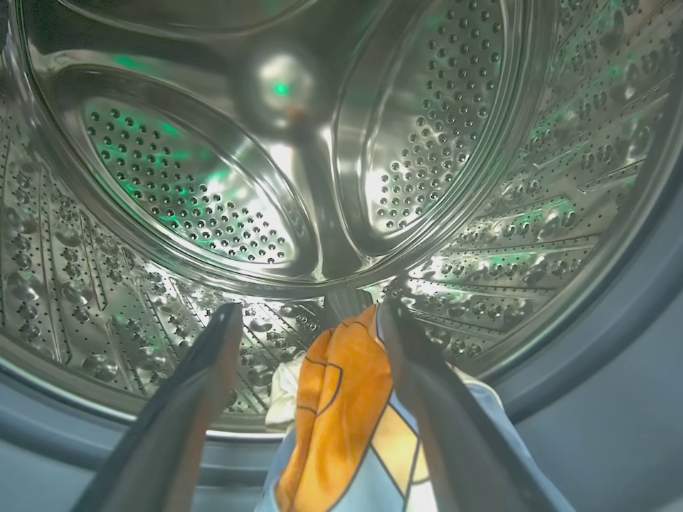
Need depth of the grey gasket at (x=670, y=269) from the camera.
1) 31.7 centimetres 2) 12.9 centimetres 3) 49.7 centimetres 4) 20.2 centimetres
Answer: 2)
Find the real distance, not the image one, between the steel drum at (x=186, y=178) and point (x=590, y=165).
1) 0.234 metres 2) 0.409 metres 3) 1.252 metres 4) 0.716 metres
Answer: 2)
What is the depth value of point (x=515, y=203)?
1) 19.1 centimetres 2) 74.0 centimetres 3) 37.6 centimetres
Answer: 3)
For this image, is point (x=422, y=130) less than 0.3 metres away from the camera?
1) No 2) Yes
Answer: 1)
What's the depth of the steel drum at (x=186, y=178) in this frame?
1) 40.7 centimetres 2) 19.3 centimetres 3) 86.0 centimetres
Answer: 1)
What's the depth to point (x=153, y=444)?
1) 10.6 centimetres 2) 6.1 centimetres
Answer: 2)
